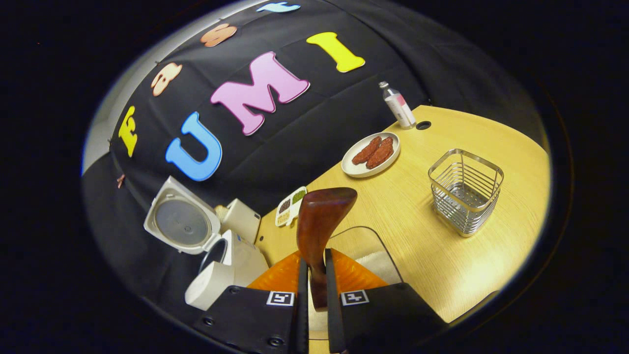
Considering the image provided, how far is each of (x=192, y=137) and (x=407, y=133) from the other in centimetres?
88.5

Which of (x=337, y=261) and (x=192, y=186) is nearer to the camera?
(x=337, y=261)

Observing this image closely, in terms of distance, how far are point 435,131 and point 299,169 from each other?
1.878 feet

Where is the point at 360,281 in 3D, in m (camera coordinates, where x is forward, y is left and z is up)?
(0.080, -0.030, -0.075)

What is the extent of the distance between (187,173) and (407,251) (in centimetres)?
92.2

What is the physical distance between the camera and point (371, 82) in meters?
0.55

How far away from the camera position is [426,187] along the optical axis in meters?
0.26

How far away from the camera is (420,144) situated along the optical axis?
0.35 metres

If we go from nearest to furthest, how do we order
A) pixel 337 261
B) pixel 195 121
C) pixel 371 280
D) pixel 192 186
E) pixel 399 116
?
pixel 371 280
pixel 337 261
pixel 399 116
pixel 195 121
pixel 192 186

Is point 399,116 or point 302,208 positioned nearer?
point 302,208

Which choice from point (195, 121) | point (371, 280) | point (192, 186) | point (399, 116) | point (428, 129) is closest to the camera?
point (371, 280)

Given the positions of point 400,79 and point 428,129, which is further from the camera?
point 400,79

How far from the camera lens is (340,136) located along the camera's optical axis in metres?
0.66

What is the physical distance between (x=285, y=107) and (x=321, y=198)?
1.978 ft

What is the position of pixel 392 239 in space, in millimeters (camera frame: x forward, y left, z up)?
(240, -139, -119)

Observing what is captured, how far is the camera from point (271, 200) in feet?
2.51

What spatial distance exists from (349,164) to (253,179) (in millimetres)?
448

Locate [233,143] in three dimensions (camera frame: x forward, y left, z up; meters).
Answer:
(0.605, 0.352, 0.186)

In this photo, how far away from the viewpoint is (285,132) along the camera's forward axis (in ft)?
2.03

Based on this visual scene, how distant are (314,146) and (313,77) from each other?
34.4 centimetres

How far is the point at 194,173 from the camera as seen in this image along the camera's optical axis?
0.63 m

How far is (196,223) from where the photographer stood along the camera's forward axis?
0.36 meters

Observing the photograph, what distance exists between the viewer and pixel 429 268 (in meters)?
0.15
